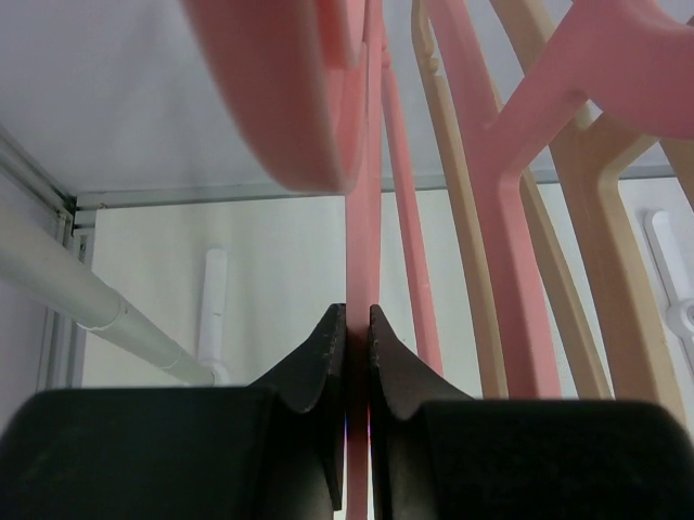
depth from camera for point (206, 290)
Approx. 58.0cm
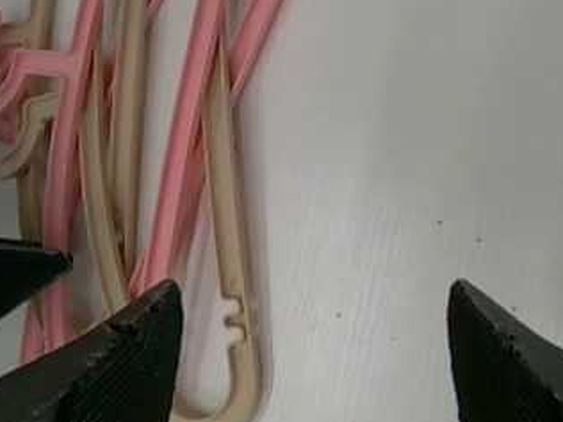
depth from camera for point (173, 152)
Approx. 38.5cm
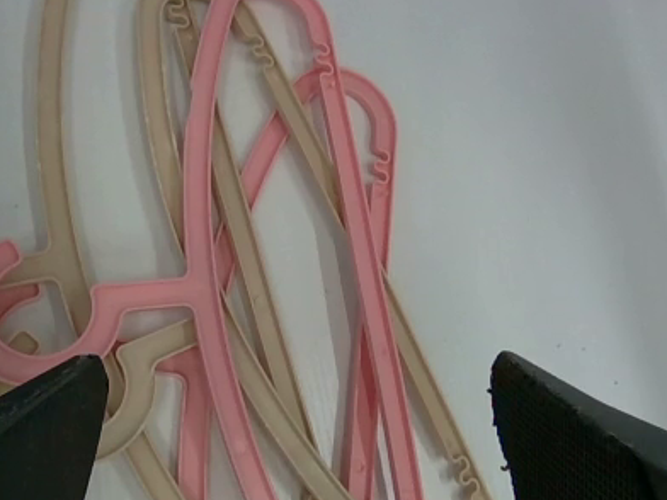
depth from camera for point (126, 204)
Approx. 37.5cm
